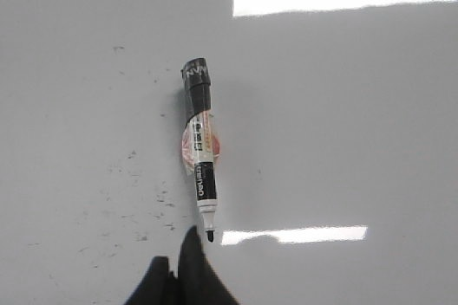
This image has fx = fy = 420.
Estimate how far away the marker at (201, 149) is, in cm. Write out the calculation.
Real size ≈ 13.5 cm
Edges: (194, 59), (208, 239)
Apparent size = sqrt((208 - 194)^2 + (239 - 59)^2) = 181 px
Depth = focal length * real size / apparent size = 420 * 13.5 / 181 = 31.3 cm
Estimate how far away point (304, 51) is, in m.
0.349
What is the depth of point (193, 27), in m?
0.357
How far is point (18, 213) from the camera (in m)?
0.336
